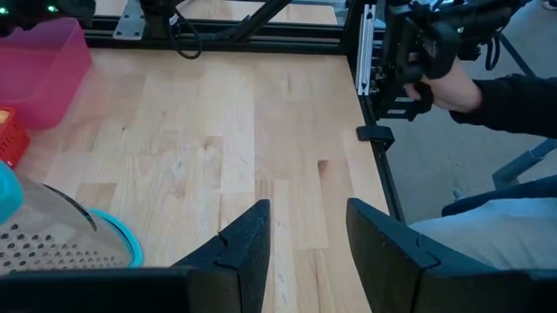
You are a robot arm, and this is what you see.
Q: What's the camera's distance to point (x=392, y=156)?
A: 144.9 cm
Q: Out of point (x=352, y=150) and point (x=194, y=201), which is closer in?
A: point (x=194, y=201)
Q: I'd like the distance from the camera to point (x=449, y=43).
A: 31.8 cm
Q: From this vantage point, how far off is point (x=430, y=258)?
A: 6.2 cm
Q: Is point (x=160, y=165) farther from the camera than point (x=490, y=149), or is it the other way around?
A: point (x=490, y=149)
